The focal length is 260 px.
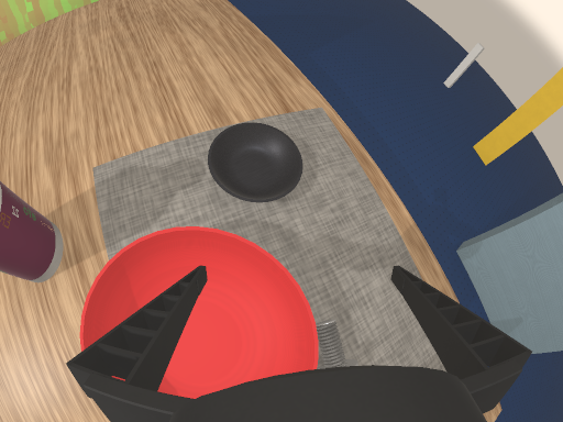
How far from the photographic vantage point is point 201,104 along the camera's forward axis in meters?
0.293

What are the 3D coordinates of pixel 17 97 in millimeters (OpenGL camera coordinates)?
(-424, 183, -231)

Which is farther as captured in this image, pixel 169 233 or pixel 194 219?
pixel 194 219

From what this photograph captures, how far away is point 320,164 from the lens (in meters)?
0.296

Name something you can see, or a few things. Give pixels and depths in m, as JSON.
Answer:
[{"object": "bolt", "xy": [332, 345], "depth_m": 0.196}, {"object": "bowl", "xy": [227, 318], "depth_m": 0.206}]

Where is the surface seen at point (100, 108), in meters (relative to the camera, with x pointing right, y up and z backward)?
(-0.232, 0.132, -0.259)

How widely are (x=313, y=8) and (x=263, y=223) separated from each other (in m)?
2.439

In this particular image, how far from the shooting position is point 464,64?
158.3cm

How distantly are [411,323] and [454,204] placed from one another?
1.306 meters

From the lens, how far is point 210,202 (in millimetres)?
247

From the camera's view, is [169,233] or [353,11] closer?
[169,233]

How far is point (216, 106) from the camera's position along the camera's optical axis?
29.7cm

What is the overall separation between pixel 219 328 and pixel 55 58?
50.6 centimetres

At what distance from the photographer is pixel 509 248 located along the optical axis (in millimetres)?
829

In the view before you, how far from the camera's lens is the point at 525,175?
1741mm

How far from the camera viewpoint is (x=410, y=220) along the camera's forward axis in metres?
0.299

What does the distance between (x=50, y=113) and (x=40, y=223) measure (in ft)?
0.647

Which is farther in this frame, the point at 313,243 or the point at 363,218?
the point at 363,218
